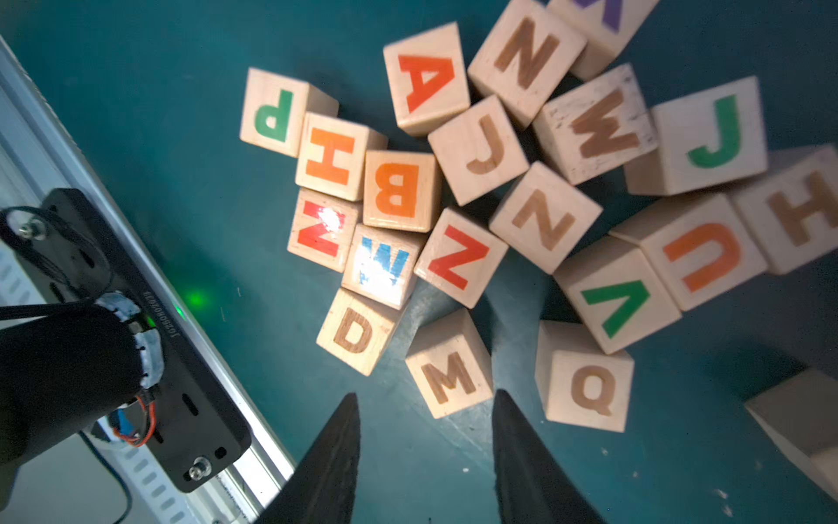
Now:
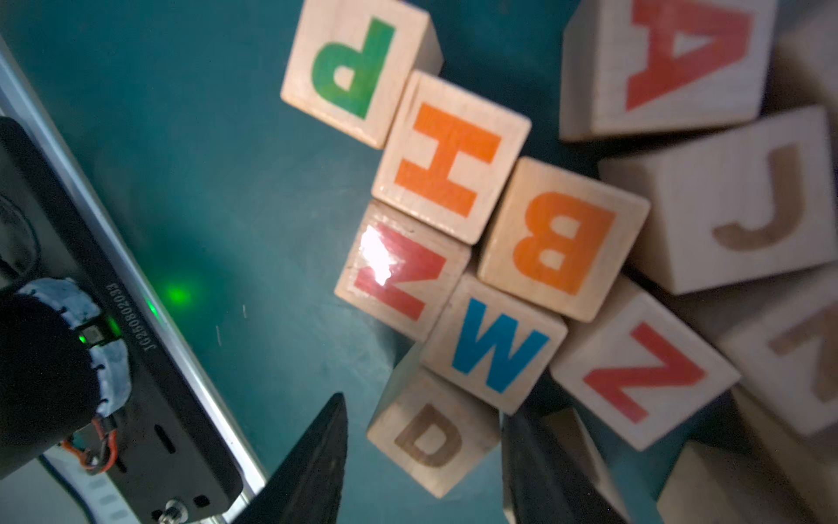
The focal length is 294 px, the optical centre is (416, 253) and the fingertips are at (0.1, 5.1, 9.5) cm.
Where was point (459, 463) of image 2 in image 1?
[373, 345]
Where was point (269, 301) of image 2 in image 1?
[255, 282]
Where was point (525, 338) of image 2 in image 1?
[396, 256]
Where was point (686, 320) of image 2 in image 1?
[475, 221]
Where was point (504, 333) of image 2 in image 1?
[384, 255]
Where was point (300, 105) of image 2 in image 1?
[250, 140]
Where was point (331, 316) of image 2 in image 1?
[298, 283]
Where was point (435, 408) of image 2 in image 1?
[352, 309]
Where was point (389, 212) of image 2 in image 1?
[309, 192]
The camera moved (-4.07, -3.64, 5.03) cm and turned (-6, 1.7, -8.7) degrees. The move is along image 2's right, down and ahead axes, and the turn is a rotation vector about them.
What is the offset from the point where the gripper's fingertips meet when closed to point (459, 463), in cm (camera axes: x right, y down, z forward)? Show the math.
In image 1: (373, 345)
Lens distortion: small
Corrected for the turn = (373, 345) rotated by (6, -1.7, 8.7) degrees = (354, 305)
Disparity in y = 305 - 463 = -158 px
Pixels from centre = 305 - 253 = 52 px
Depth = (focal length × move down - pixels from centre × move ahead) / disparity = (294 × (-3.64) - 52 × 5.03) / (-158) = (-1070.16 - 261.56) / (-158) = -1331.72 / (-158) = 8.4 cm
Right of the camera ≈ 1.2 cm
Down from the camera ≈ 5.6 cm
From the fingertips = (right, down, depth) - fingertips = (1.2, 5.6, 8.4) - (0.1, 5.1, 9.5) = (1.1, 0.5, -1.1) cm
Between the fingers? yes
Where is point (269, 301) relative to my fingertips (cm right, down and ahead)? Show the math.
In image 1: (255, 282)
Lens distortion: small
Corrected for the turn = (255, 282) rotated by (6, -1.7, 8.7) degrees = (243, 226)
Disparity in y = 226 - 301 = -75 px
Pixels from centre = 226 - 253 = -27 px
Depth = (focal length × move down - pixels from centre × move ahead) / disparity = (294 × (-3.64) - (-27) × 5.03) / (-75) = (-1070.16 - (-135.81)) / (-75) = -934.35 / (-75) = 12.5 cm
Right of the camera = (x - centre x) × depth / focal length = (269 - 416) × 12.5 / 294 = -6.2 cm
Down from the camera = (y - centre y) × depth / focal length = (301 - 253) × 12.5 / 294 = 2.0 cm
From the fingertips = (right, down, depth) - fingertips = (-6.2, 2.0, 12.5) - (0.1, 5.1, 9.5) = (-6.3, -3.1, 3.0) cm
Between the fingers? no
